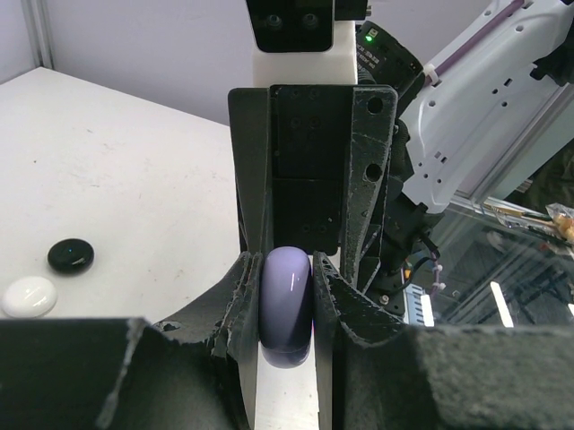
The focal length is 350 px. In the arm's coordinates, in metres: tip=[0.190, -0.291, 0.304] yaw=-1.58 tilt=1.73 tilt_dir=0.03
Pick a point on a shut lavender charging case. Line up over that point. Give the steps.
Shut lavender charging case: at (287, 313)
Where the gripper would land: below the image
Gap right in the image ≈ -0.001 m
Gap up in the image ≈ -0.030 m (as if seen from straight overhead; perspective puts the point's pixel above the landing spot)
Image right, in the arm's axes = (cos(yaw), sin(yaw)) = (cos(-1.58), sin(-1.58)) = (-0.009, -1.000)
Image up, in the arm's axes = (-sin(yaw), cos(yaw)) = (1.000, -0.009)
Move = gap right × image right + gap up × image up = -0.001 × (-0.009, -1.000) + (-0.030) × (1.000, -0.009) = (-0.030, 0.001) m
New position = tip + move = (0.190, -0.291) + (-0.030, 0.001) = (0.160, -0.290) m
Distance to move = √((-0.030)² + 0.001²) = 0.030 m
Lined up to begin with (within 0.02 m)? 0.030 ≥ 0.02, so no
